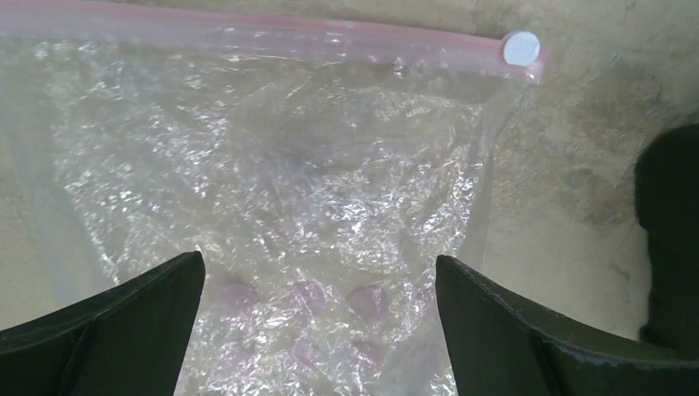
Please tell me the depth of pixel 134,347 as seen from the camera. Use cm. Approximately 9.5 cm.
Report the depth value at pixel 690,228. Use cm. It's about 18.7 cm away.
Depth of pixel 402,234 from the viewer (cm)? Approximately 23.1 cm.
pixel 615,227 further from lens than pixel 17,7 yes
For this image, determine the depth of pixel 572,83. Use cm. Estimated at 20.5 cm.
Is pixel 98,125 less than 40 cm from the camera? yes
